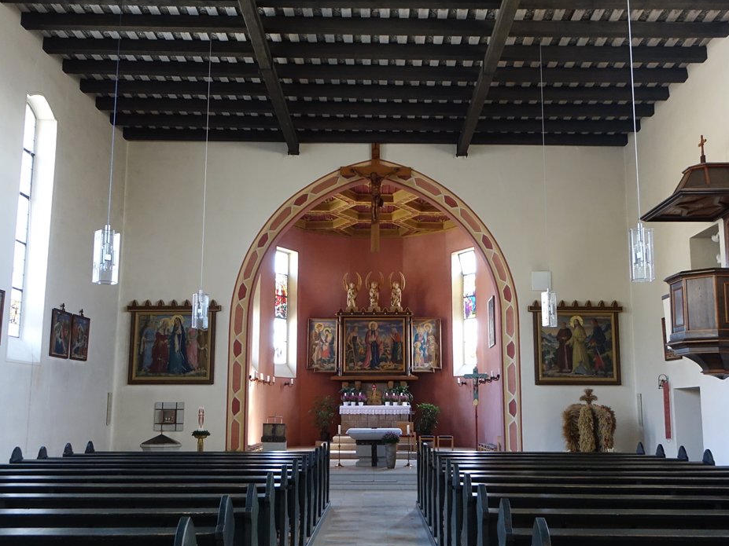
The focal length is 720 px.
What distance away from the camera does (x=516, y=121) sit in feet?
43.0

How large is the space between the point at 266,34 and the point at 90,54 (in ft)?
9.33

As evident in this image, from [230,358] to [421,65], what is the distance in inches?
241

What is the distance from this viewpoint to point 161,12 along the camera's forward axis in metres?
9.89

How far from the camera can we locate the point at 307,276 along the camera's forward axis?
776 inches

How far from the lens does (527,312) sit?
13197 millimetres

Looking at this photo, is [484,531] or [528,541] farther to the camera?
[484,531]

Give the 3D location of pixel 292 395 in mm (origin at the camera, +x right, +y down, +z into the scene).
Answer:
(-1839, 3161, 18523)

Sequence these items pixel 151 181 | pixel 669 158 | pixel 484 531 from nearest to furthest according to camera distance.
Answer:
pixel 484 531 → pixel 669 158 → pixel 151 181

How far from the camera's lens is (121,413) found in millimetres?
13038

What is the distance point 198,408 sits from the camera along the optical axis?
12946 millimetres

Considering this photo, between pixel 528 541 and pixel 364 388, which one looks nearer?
pixel 528 541

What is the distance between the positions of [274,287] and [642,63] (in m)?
10.5

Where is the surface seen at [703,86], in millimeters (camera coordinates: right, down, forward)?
(4960, -2723, 10567)

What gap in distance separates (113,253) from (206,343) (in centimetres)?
574

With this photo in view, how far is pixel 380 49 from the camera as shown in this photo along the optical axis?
1054 centimetres

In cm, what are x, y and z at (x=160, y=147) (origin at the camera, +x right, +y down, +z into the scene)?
(-390, -239, 1393)

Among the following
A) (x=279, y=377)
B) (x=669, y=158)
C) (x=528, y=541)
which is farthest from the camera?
(x=279, y=377)

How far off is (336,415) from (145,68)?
10255mm

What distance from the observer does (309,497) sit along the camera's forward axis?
781cm

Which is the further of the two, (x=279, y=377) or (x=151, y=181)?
(x=279, y=377)

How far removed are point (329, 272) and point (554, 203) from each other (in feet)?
26.2

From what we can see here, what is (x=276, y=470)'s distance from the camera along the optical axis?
6602 mm
